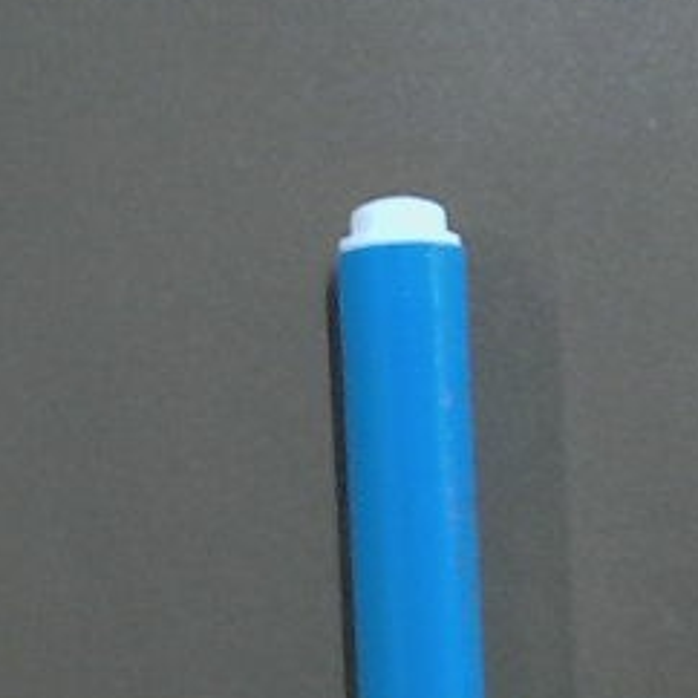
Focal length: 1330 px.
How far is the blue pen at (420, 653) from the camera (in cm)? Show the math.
Physical size ≈ 1.5 cm
Edges: (355, 657), (479, 651)
Size in the image = √((479 - 355)² + (657 - 651)²) = 124 px
Distance = focal length · physical size / size in the image = 1330 · 1.5 / 124 = 16.1 cm
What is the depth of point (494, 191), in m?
0.173
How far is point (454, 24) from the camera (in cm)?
17.4
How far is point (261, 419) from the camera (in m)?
0.172
